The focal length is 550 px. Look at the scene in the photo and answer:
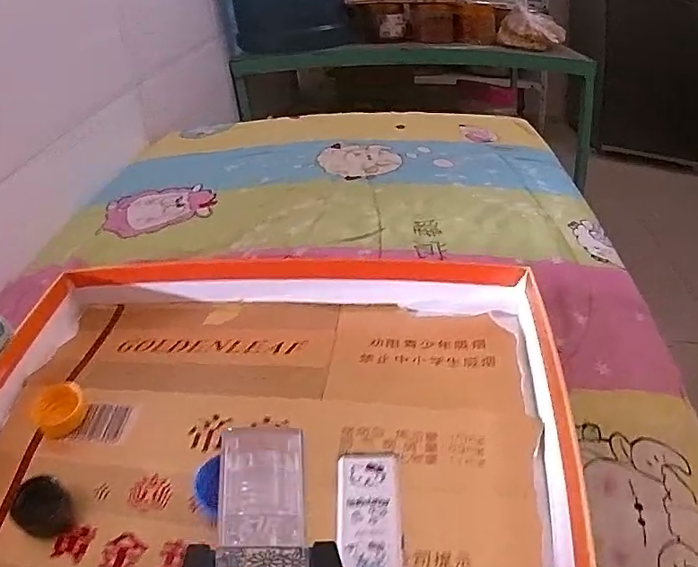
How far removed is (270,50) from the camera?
47.02 inches

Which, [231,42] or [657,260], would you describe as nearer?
[231,42]

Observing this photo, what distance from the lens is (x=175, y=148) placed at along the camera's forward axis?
66.5 centimetres

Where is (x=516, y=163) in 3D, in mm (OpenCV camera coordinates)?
(174, -130, 548)

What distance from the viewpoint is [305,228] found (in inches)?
17.08

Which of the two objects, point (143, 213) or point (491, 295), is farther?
point (143, 213)

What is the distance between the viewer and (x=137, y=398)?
27.3cm

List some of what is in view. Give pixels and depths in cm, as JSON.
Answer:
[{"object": "white patterned lighter", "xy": [369, 519], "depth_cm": 19.9}, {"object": "black cap", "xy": [40, 504], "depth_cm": 20.6}, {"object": "orange cap", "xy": [56, 409], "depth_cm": 25.7}, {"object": "cartoon-print cloth", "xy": [360, 186], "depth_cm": 50.1}]

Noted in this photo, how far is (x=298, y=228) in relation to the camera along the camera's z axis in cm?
43.5

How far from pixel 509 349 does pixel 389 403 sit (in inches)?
3.09

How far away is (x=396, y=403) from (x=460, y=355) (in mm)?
51

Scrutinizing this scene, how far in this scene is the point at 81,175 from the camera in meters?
0.560

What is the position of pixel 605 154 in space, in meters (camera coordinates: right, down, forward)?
(1.070, -0.586, 2.101)

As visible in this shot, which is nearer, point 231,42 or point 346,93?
point 231,42

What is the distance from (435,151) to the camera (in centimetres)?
57.6

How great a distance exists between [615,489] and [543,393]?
5.9 cm

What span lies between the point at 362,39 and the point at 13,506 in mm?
1235

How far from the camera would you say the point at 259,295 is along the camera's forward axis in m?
0.342
